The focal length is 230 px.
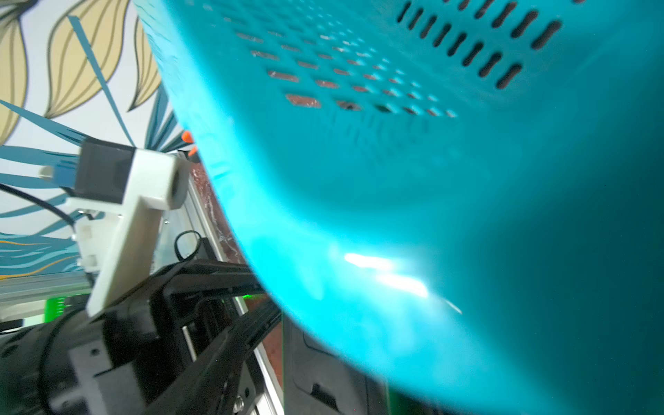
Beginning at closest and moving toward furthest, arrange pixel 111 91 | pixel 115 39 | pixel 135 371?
pixel 135 371 → pixel 115 39 → pixel 111 91

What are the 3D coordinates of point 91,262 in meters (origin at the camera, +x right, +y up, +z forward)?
(-0.134, -0.031, 0.133)

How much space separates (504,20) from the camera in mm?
100

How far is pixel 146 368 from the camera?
0.372 ft

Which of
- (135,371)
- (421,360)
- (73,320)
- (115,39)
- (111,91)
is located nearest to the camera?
(421,360)

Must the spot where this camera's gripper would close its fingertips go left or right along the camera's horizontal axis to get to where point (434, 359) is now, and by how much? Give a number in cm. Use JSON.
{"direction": "right", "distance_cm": 3.7}

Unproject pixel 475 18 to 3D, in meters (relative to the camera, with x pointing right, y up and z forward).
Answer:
(0.068, 0.079, 0.106)

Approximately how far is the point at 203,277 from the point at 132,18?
0.379 meters

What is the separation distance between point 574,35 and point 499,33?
0.025 m

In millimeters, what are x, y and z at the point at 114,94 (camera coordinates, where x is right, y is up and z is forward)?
(-319, 153, 350)

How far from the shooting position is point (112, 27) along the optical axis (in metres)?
0.311

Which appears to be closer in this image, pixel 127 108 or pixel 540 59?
pixel 540 59

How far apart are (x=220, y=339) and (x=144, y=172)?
0.334 feet

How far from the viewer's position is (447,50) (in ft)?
0.377

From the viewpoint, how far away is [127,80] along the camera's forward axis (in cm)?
34.9

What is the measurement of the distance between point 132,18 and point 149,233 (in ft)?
1.126

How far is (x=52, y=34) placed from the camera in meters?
0.287

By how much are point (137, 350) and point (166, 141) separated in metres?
0.407

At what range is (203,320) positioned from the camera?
0.140 m

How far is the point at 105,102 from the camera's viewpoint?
34.8cm

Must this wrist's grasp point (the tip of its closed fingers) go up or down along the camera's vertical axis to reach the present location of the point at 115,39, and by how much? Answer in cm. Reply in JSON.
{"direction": "up", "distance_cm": 26.2}

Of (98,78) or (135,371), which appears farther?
(98,78)

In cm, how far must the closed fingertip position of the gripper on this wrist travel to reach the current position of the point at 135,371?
9.2

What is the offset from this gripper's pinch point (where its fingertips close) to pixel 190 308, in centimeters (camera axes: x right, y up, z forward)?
(-7.7, -0.4, 3.6)

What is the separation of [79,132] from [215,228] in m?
0.265

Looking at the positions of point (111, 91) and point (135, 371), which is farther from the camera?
point (111, 91)

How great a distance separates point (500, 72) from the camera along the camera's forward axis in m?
0.105
